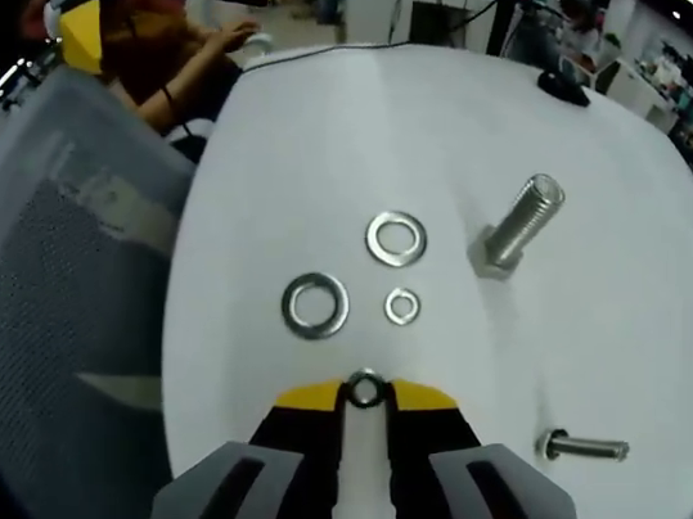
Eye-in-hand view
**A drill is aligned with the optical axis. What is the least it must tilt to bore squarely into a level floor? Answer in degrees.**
26

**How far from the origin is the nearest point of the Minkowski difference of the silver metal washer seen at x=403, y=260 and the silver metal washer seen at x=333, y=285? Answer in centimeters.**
2.5

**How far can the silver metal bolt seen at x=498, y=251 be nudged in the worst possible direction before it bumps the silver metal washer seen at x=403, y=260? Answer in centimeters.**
2.6

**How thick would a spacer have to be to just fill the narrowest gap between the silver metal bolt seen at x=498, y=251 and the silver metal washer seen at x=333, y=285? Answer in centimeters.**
7.2

